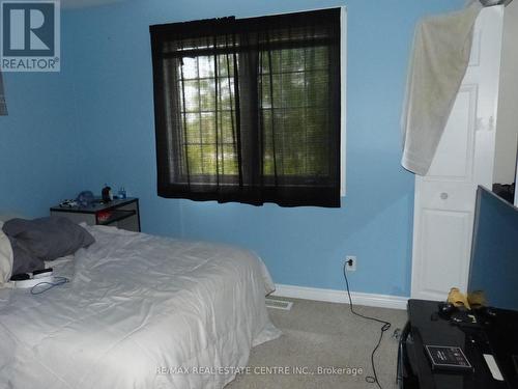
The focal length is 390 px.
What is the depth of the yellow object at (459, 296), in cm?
184.3
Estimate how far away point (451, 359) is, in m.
1.402
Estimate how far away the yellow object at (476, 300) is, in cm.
153.5
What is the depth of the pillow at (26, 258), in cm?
218.0
